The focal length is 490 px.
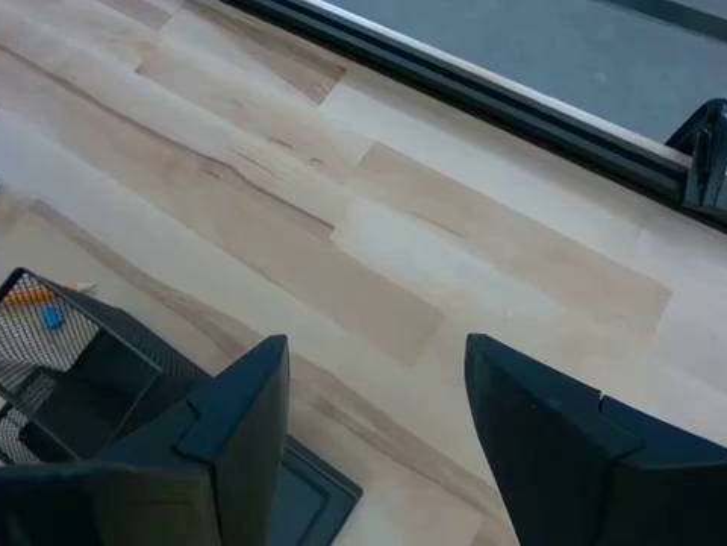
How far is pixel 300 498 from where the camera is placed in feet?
0.968

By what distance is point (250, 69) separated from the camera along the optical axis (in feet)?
1.324

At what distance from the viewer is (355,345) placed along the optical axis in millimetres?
325

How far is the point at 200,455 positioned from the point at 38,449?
1.099 ft

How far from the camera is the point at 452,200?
353 millimetres

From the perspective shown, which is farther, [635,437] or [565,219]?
[565,219]

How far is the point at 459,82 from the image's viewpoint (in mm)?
368

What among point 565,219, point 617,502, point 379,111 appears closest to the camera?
point 617,502

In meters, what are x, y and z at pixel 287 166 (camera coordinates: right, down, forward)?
(-0.058, -0.081, 0.372)

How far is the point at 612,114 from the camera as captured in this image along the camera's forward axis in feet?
4.662

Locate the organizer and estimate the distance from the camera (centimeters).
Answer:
(58,378), 31.7 centimeters

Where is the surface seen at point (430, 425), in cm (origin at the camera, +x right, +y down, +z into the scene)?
(4.1, 9.4, 30.6)

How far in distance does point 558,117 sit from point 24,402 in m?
0.391

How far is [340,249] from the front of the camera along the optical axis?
347mm

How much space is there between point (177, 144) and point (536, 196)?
275 mm

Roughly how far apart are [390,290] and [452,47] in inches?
55.70

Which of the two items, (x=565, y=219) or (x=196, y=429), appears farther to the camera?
(x=565, y=219)

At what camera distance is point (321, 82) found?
0.394 meters
